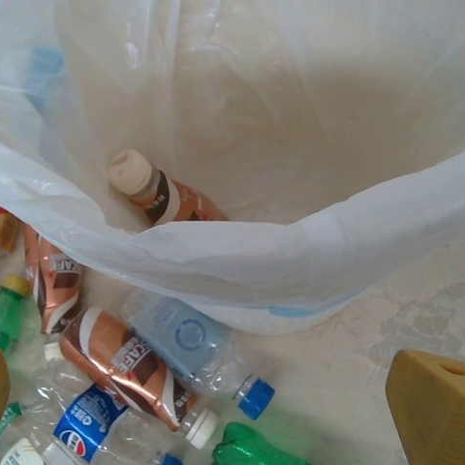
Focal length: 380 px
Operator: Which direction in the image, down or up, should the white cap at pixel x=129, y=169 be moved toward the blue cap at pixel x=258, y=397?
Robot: down
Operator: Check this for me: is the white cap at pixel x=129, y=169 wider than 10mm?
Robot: yep
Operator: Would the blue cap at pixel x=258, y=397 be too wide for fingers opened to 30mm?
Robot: nope
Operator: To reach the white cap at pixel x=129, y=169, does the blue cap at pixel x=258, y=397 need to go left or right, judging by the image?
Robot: left
